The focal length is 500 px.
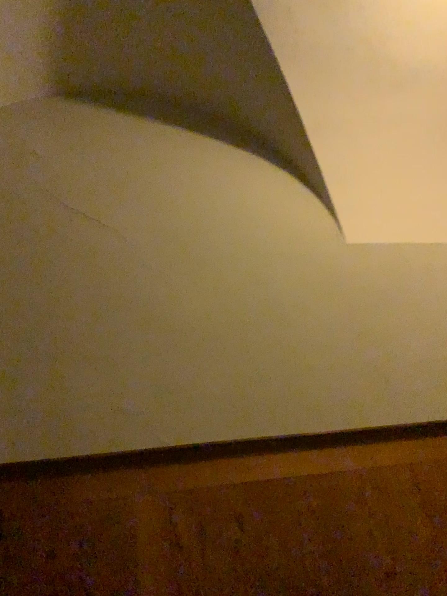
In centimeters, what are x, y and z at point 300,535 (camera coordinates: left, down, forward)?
(-32, 99, 204)

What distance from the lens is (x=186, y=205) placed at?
290 centimetres

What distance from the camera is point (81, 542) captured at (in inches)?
74.1

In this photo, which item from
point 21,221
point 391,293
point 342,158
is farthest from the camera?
point 342,158

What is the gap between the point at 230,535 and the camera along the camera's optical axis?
1.99 meters

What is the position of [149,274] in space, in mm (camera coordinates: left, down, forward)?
(382, -89, 2598)

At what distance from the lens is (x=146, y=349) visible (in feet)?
7.81

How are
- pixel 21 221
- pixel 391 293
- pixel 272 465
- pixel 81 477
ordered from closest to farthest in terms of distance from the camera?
pixel 81 477, pixel 272 465, pixel 21 221, pixel 391 293

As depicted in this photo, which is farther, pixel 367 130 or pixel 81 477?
pixel 367 130

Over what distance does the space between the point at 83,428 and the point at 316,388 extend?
1.10 meters

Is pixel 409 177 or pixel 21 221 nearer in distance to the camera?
pixel 21 221

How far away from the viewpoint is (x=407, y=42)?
306cm

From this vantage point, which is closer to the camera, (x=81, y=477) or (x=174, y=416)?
(x=81, y=477)

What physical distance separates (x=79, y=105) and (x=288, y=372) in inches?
84.6

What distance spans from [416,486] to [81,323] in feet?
5.61

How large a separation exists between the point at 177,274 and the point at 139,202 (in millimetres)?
522

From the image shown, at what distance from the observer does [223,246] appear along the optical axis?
9.14 ft

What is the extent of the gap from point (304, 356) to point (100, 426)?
1042 mm

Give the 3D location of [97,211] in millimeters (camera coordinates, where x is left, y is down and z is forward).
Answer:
(688, -442, 2752)

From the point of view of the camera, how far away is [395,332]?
2688mm

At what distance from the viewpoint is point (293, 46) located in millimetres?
2922

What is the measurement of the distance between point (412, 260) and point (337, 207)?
21.6 inches

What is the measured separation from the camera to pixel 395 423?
2393 mm
